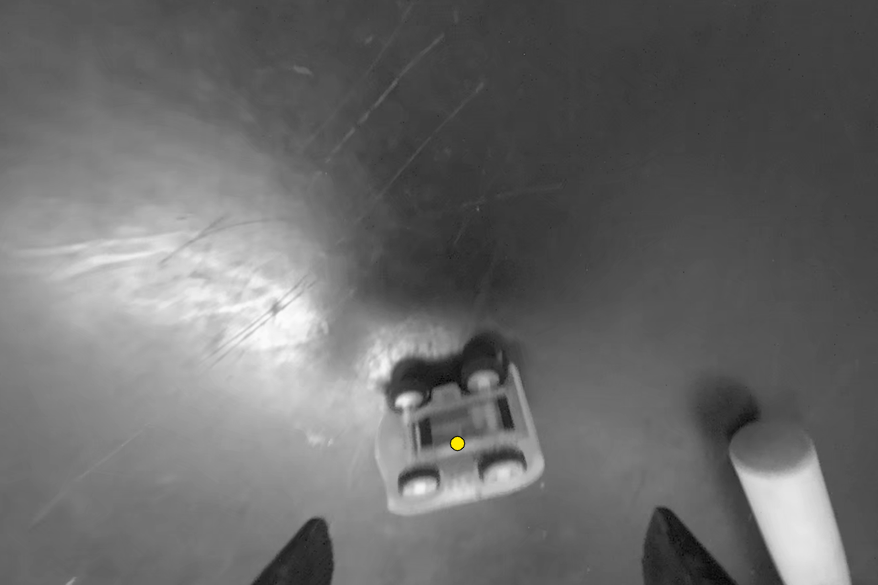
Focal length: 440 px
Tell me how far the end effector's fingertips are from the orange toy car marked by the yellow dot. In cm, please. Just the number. 2.6
